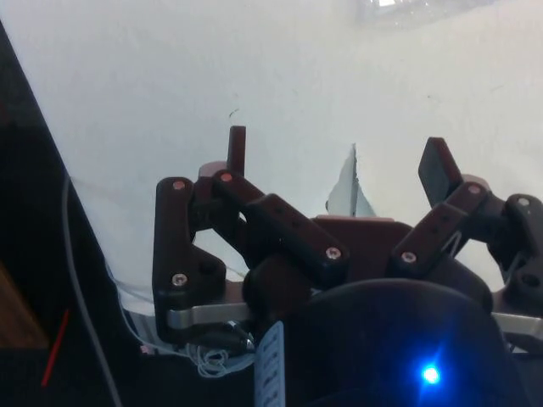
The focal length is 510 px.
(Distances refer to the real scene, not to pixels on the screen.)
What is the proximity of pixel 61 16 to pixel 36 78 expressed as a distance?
87 mm

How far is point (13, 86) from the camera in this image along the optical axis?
1442 millimetres

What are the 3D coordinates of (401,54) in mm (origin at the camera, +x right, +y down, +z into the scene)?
(138, -170, 558)

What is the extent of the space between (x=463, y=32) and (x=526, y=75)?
0.310ft

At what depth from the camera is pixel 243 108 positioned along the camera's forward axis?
611 mm

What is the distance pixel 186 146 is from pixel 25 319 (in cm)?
57.5

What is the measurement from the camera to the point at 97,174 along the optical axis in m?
0.69

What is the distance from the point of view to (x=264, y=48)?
556 millimetres

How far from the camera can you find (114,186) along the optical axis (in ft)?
2.31

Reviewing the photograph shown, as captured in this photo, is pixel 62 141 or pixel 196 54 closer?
pixel 196 54

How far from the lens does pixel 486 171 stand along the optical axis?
67.0 centimetres

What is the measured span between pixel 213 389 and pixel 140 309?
23.1 cm

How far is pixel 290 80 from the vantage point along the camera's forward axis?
0.58 meters

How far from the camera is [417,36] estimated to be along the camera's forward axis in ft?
1.78

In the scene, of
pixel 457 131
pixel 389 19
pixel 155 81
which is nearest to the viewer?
pixel 389 19

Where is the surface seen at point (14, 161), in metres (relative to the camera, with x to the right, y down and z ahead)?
(-0.681, -0.136, 1.374)

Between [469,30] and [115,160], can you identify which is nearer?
[469,30]

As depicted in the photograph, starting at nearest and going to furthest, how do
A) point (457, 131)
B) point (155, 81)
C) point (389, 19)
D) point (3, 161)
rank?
1. point (389, 19)
2. point (155, 81)
3. point (457, 131)
4. point (3, 161)

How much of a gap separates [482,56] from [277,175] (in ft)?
0.91

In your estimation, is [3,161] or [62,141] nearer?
[62,141]

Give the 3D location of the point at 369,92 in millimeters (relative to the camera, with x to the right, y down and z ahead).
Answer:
(110, -137, 591)

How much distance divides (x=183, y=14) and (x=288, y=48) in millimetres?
113

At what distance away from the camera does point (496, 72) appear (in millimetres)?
571
